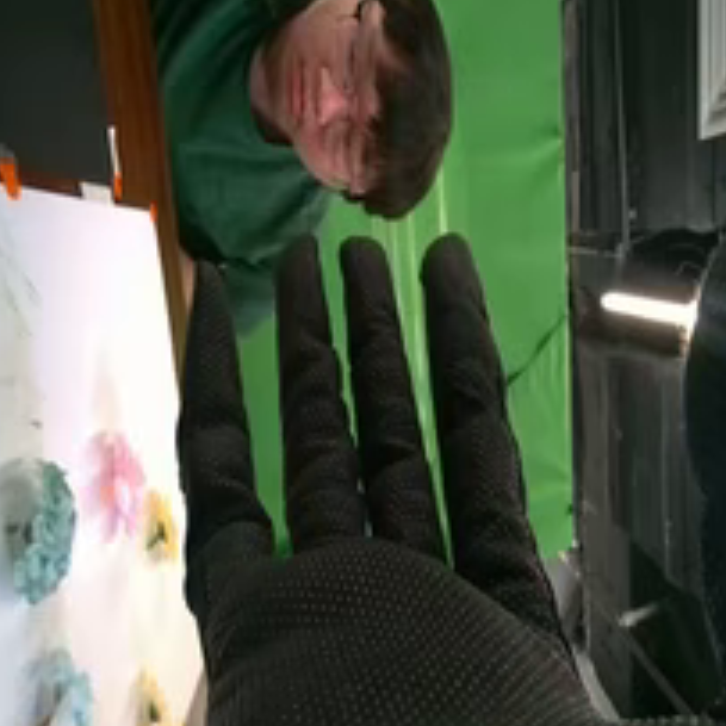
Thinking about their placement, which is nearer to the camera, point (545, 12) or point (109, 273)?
point (109, 273)

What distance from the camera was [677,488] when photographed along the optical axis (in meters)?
2.060

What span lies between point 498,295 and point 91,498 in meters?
1.387

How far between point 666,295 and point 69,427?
2.598 metres

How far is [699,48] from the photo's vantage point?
183.6 centimetres

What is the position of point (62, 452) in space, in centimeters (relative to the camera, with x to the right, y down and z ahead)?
(-20.7, 3.5, 27.4)

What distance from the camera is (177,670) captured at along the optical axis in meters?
0.398

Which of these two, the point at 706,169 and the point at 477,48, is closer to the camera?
the point at 477,48

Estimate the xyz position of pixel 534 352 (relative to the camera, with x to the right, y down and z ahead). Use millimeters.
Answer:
(634, -22, 1493)

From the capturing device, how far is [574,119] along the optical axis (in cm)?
275.8

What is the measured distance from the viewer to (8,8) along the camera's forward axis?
262 mm

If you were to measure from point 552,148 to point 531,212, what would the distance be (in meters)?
0.143

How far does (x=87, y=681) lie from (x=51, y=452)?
0.088 metres

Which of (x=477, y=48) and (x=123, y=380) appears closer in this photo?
(x=123, y=380)

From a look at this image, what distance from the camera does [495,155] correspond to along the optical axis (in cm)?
143.8

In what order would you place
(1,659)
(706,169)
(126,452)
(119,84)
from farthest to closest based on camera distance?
(706,169) > (119,84) > (126,452) > (1,659)

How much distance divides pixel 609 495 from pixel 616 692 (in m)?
0.795

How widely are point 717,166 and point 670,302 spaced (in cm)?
39.4

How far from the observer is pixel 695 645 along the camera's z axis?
205.9 cm

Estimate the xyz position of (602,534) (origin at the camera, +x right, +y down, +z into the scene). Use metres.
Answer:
(1.600, 0.645, 2.680)

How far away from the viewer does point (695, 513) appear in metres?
1.959

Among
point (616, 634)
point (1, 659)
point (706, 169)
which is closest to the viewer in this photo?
point (1, 659)

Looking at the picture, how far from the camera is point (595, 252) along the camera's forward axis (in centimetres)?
262.4
